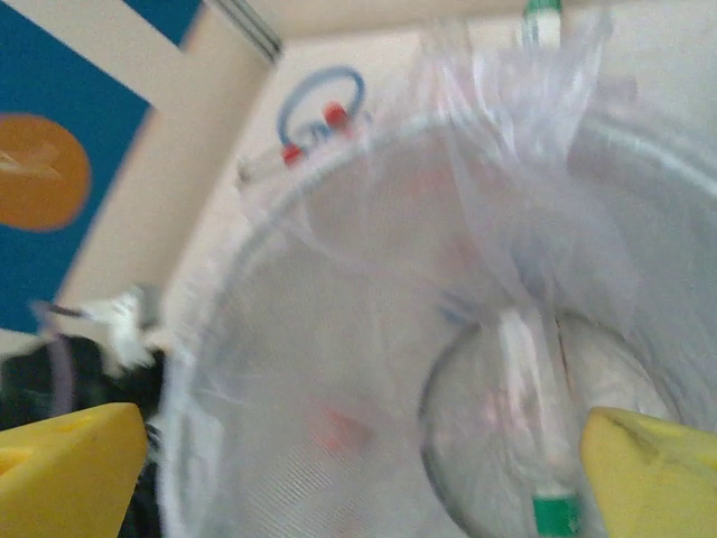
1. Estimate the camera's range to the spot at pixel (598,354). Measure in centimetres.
38.0 centimetres
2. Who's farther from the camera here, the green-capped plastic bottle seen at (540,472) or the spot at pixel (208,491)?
the green-capped plastic bottle seen at (540,472)
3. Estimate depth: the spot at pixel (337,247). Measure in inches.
10.6 inches
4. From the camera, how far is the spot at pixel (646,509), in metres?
0.074 metres
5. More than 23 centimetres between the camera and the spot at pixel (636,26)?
yep
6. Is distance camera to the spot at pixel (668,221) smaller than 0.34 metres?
yep
